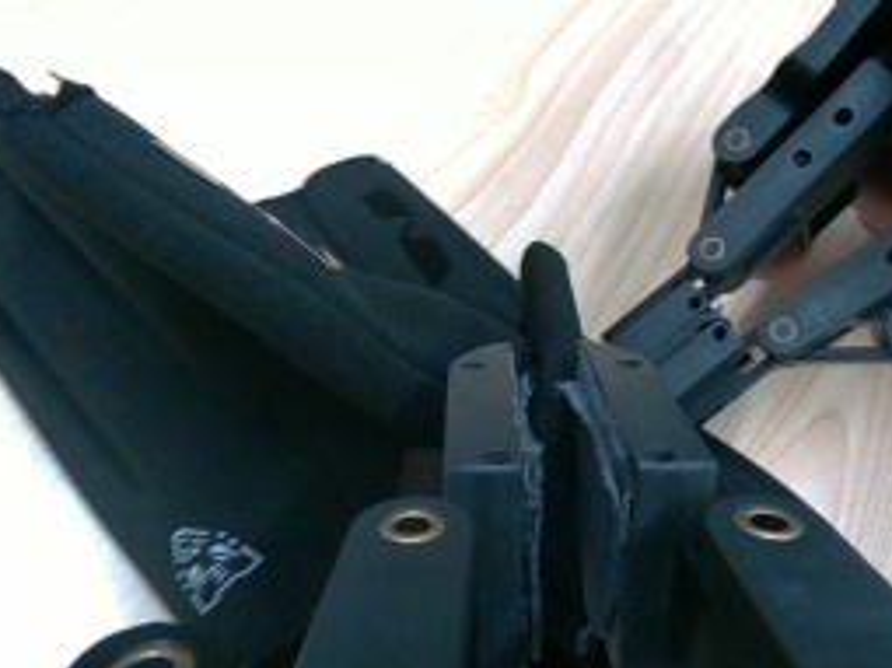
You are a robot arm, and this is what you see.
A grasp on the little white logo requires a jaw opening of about 1.3 centimeters.
